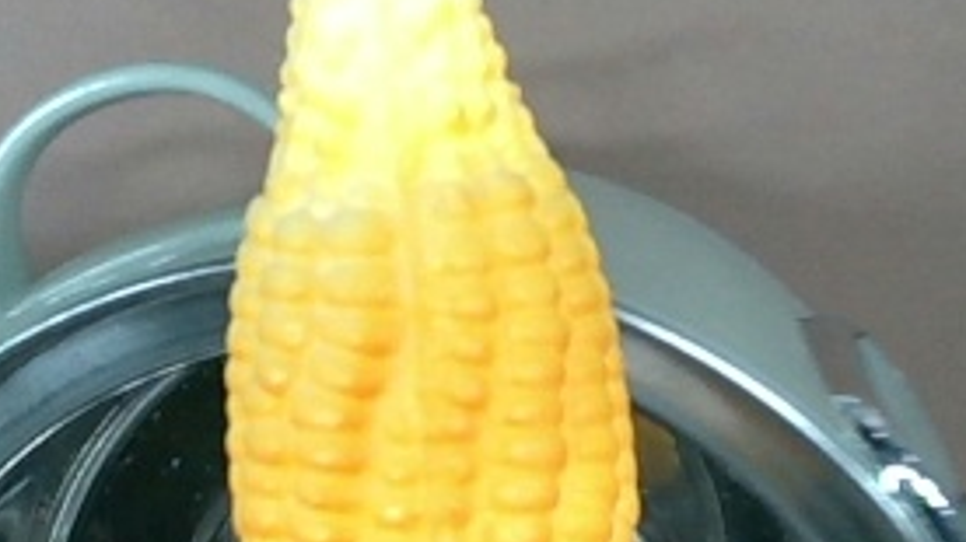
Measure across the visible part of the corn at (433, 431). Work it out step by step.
True size ≈ 3.9 cm
Endpoints: (229, 431), (628, 431)
Size in the image = 628 − 229 = 399 px
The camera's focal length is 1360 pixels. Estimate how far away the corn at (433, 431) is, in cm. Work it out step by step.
Distance from the camera = focal length × true size / size in the image = 1360 × 3.9 / 399 = 13.3 cm
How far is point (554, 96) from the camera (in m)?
0.354
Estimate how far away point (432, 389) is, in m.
0.126
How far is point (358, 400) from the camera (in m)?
0.126
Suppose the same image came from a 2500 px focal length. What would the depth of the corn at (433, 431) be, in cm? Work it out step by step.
Distance from the camera = focal length × true size / size in the image = 2500 × 3.9 / 399 = 24.4 cm
